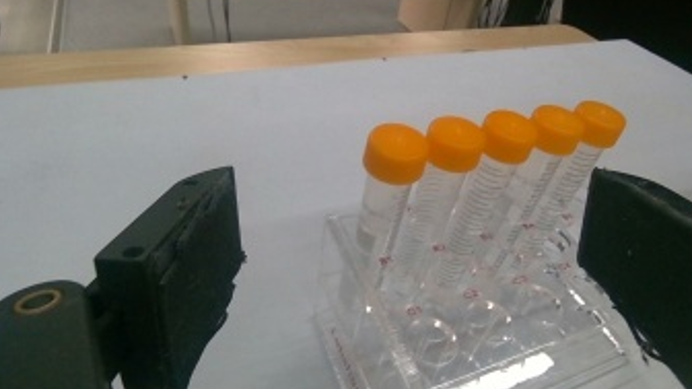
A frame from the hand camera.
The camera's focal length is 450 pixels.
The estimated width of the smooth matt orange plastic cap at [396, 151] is 2 cm.
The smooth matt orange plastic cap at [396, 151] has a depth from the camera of 15 cm.
